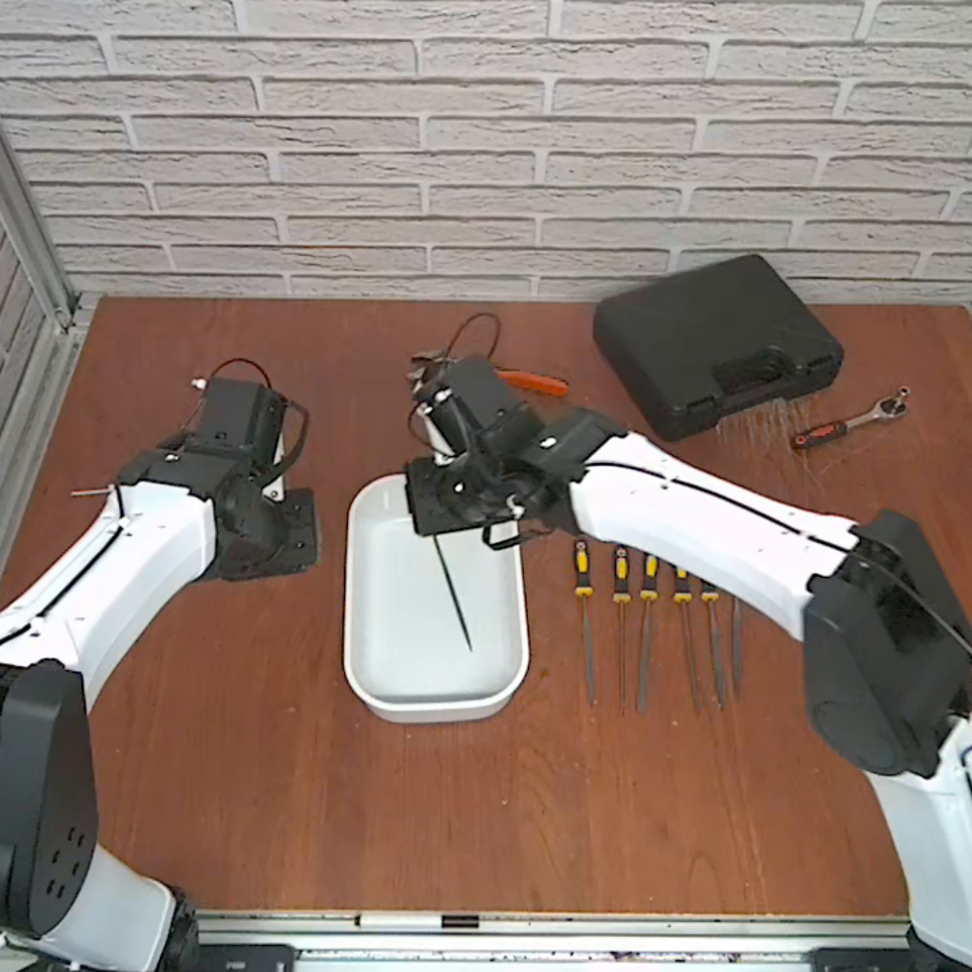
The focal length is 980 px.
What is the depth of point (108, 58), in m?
1.015
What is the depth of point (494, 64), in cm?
101.6
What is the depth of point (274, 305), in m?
1.227
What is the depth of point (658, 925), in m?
0.804
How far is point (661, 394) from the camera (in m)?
1.083
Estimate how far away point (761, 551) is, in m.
0.568
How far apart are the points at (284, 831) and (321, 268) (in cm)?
66.6
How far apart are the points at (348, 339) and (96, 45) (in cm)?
42.3
